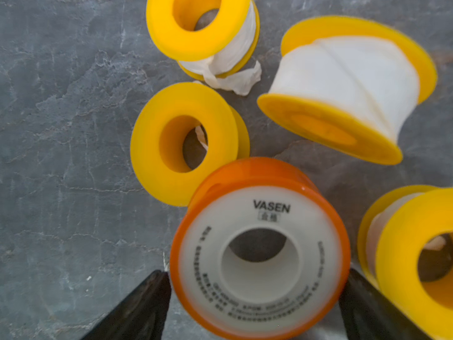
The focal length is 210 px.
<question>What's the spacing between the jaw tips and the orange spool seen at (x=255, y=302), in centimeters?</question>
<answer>1.0</answer>
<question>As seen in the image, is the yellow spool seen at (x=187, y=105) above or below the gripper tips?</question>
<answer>Above</answer>
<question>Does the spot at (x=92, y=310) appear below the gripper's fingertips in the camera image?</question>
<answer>Yes</answer>
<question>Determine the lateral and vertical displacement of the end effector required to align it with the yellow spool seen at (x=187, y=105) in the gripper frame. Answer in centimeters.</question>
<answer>3.3 left, 6.3 up</answer>
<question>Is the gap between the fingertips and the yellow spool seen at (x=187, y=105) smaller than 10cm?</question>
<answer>Yes</answer>
